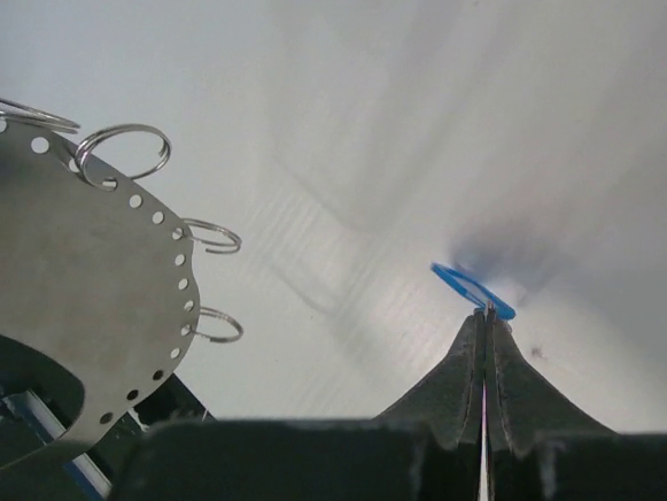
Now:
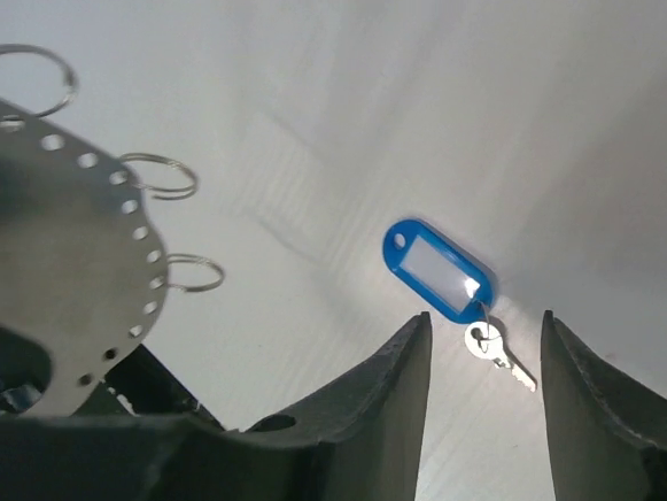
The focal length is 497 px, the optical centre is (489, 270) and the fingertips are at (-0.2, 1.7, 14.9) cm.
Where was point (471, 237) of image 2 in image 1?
[485, 276]
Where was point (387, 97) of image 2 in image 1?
[416, 154]
